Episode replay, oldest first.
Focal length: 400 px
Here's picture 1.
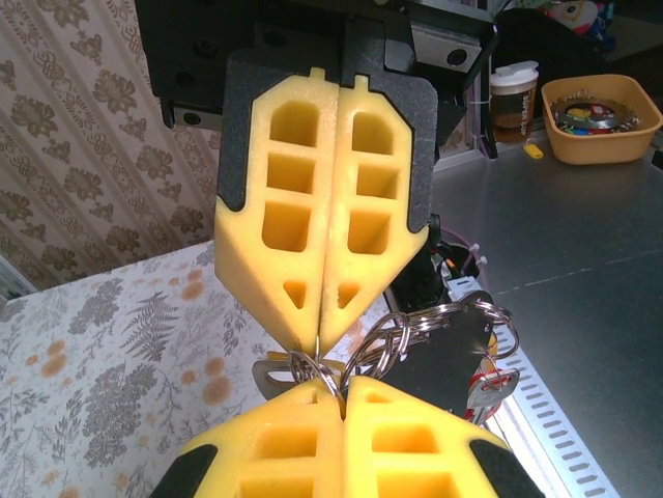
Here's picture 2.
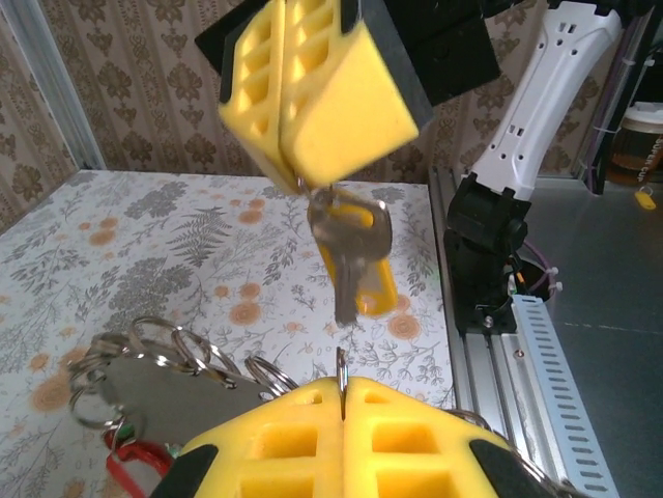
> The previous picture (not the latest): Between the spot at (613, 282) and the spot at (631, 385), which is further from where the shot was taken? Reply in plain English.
Between the spot at (631, 385) and the spot at (613, 282), the object deeper in the scene is the spot at (613, 282).
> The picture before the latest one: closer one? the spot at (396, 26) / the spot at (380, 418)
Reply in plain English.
Weighing the spot at (396, 26) against the spot at (380, 418) for camera distance, the nearer is the spot at (380, 418).
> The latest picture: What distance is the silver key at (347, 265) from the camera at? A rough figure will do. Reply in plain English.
From the look of it, the silver key at (347, 265) is 5 inches from the camera.
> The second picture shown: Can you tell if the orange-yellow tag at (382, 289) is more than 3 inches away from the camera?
yep
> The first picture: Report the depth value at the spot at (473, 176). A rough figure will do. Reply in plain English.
The spot at (473, 176) appears at a camera distance of 30 inches.
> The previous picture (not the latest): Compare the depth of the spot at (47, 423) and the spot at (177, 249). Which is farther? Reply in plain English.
Given the spot at (47, 423) and the spot at (177, 249), the farther one from the lens is the spot at (177, 249).
